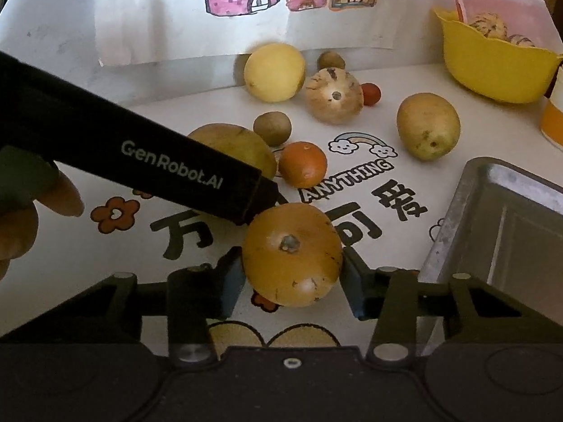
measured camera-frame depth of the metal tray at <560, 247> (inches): 7.7
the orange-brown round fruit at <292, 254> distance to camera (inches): 4.7
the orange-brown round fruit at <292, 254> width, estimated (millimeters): 39
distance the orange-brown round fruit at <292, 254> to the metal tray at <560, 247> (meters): 0.223
